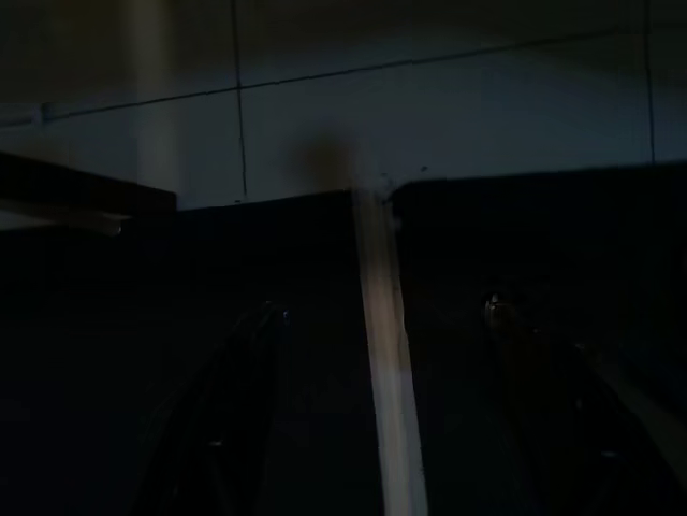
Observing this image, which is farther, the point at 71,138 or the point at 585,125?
the point at 71,138

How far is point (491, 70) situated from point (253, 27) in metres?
0.376

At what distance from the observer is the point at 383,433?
2.147ft

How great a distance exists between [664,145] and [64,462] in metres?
1.071

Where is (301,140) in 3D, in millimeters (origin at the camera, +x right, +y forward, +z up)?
(-72, 673, 181)

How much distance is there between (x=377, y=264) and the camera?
0.647m

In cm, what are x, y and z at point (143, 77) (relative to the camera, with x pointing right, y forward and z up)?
(-34.6, 73.2, 30.4)

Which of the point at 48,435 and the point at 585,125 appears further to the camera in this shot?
the point at 48,435

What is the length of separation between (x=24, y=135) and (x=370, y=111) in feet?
2.059

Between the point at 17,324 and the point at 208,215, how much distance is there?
41.4cm

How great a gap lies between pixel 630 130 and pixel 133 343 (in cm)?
81.8

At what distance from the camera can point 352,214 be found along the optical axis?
654 millimetres

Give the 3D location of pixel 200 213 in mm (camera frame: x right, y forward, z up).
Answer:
(-239, 705, 71)

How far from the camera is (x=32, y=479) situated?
0.776m

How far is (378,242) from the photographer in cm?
64.6

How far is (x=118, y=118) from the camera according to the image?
29.15 inches

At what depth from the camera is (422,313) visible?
0.636 meters

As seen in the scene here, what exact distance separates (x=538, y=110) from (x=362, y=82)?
10.10 inches

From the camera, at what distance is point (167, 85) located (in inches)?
28.43

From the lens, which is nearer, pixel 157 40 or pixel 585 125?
pixel 585 125

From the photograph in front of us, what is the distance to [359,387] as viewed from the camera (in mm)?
658
